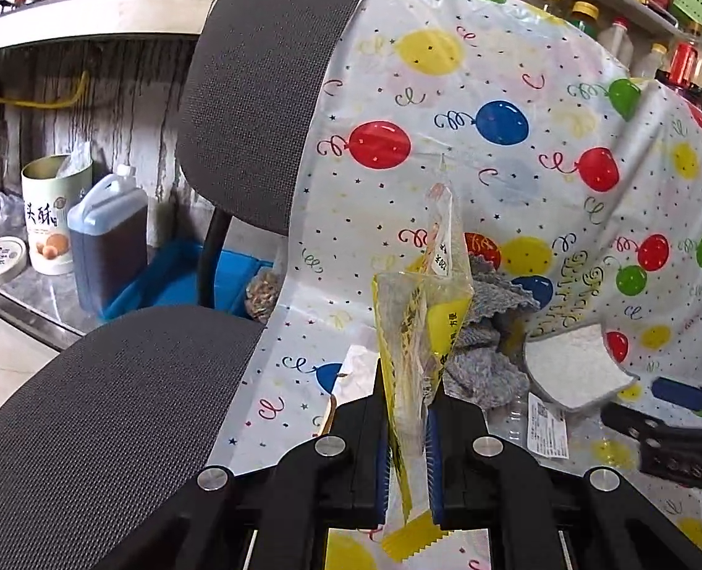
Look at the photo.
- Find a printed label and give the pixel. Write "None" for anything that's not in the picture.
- (548,428)
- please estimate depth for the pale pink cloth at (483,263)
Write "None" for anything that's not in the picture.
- None
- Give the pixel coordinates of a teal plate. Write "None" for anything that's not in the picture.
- None
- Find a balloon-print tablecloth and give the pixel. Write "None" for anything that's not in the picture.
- (526,61)
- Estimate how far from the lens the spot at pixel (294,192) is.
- 0.312 metres.
